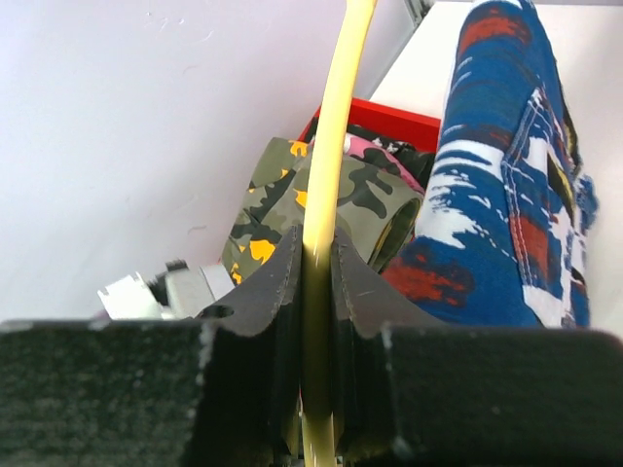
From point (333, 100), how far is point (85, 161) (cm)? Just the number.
49.4
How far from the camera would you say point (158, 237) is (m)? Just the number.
0.615
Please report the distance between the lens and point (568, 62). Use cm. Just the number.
57.0
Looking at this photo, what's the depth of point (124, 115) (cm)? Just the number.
52.2
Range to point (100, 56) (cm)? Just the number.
48.0
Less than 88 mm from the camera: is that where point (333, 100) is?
nope
